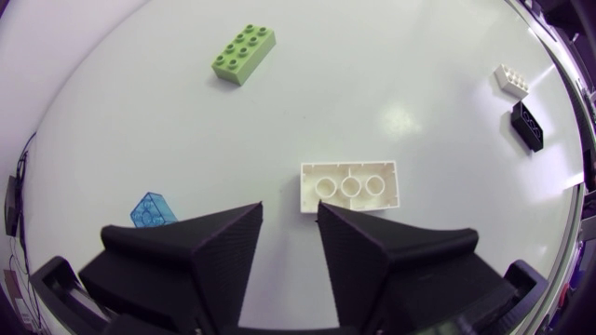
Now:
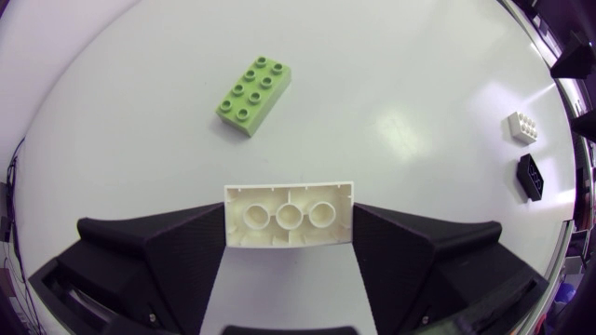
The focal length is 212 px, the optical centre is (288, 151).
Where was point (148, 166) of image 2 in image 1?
[152, 121]
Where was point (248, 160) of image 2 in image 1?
[238, 103]
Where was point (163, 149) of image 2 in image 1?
[166, 105]
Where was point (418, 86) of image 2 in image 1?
[393, 41]
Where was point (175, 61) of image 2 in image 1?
[179, 41]
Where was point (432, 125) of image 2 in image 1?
[410, 70]
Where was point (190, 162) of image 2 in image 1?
[188, 111]
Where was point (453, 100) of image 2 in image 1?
[431, 52]
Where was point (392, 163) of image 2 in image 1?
[371, 99]
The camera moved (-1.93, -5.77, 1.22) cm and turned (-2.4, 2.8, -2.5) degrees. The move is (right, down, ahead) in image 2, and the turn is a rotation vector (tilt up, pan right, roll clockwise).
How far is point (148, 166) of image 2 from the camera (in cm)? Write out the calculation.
Same point in image 1: (152, 121)
Lens distortion: too large to triangulate
Depth by eye: about 16.3 cm
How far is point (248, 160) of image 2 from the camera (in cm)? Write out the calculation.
Same point in image 1: (238, 103)
Lens distortion: small
Corrected for the turn = (238, 103) rotated by (2.4, -2.8, 2.5) degrees = (229, 90)
Shift in y = 90 - 160 = -70 px
Pixels from centre = 90 - 151 = -61 px
Depth = (focal length * move down - pixels from centre * move ahead) / shift = (212 * (-5.77) - (-61) * 1.22) / (-70) = (-1223.24 - (-74.42)) / (-70) = -1148.82 / (-70) = 16.4 cm
